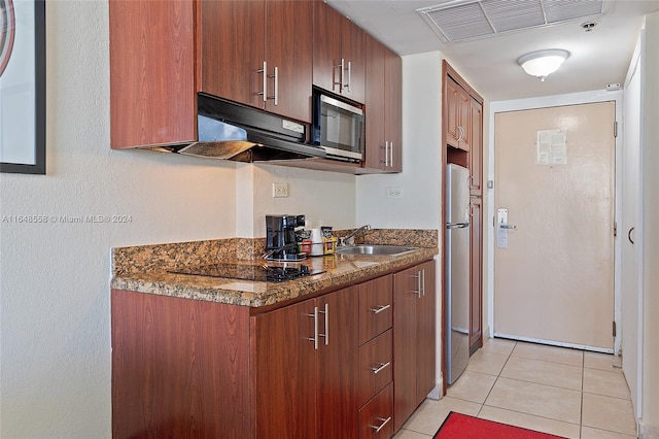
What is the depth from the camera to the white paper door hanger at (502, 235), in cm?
416.0
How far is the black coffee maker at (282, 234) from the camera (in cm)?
222.9
